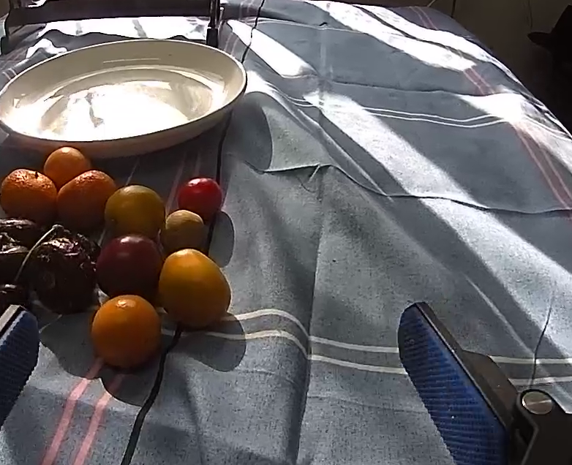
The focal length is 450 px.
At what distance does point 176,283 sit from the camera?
0.223 m

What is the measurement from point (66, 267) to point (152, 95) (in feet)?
0.913

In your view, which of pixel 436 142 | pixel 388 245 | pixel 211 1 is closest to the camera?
pixel 388 245

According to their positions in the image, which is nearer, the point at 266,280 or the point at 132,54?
the point at 266,280

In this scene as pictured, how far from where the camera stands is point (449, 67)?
22.64 inches

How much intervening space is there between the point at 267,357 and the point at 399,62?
506 millimetres

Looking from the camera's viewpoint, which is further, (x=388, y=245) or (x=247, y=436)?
(x=388, y=245)

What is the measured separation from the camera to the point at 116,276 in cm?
22.6

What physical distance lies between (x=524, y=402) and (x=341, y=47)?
628mm

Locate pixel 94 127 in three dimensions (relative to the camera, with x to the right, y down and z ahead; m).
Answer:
(-0.177, -0.096, 0.385)

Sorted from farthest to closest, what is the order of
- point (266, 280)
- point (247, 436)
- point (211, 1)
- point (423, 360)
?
1. point (211, 1)
2. point (266, 280)
3. point (247, 436)
4. point (423, 360)

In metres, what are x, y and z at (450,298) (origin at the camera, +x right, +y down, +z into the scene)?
(0.100, 0.042, 0.261)

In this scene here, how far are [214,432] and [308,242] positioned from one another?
6.02 inches

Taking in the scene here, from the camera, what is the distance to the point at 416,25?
0.742m

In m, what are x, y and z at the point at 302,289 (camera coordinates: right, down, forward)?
(0.010, 0.033, 0.258)

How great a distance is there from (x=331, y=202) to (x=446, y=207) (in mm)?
95

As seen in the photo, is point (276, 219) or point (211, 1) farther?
point (211, 1)

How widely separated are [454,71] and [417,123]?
0.595ft

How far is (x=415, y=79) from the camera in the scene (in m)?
0.541

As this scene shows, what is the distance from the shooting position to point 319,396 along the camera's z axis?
20.3cm

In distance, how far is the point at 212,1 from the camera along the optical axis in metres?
0.597

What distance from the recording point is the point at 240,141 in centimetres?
38.6

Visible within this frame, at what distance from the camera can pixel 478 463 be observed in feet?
0.242
